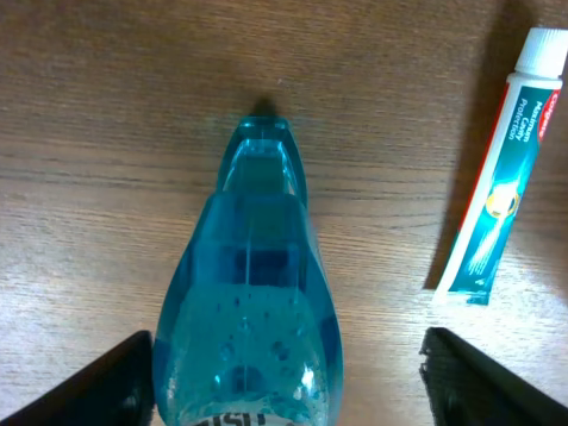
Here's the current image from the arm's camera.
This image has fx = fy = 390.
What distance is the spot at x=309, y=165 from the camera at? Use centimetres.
approximately 19.3 cm

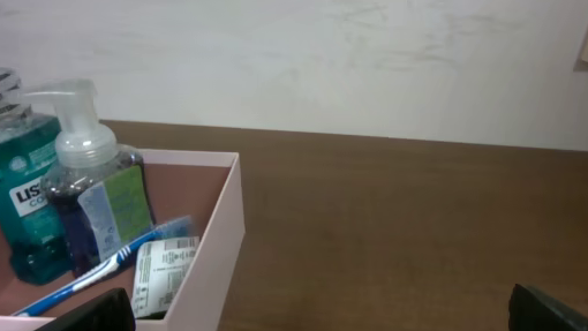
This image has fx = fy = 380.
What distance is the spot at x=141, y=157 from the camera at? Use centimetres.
approximately 34.0 cm

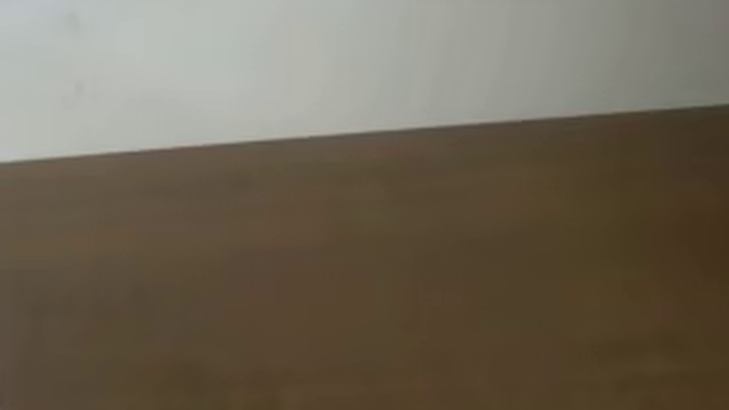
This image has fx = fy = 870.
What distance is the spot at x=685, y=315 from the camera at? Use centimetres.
approximately 43.9 cm

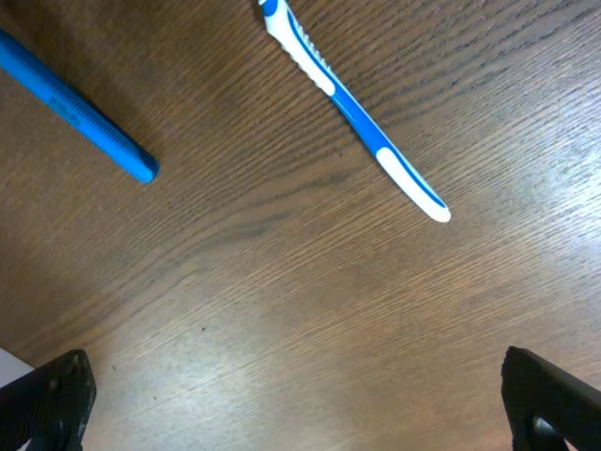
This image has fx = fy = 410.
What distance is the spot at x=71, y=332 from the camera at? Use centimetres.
approximately 26.7 cm

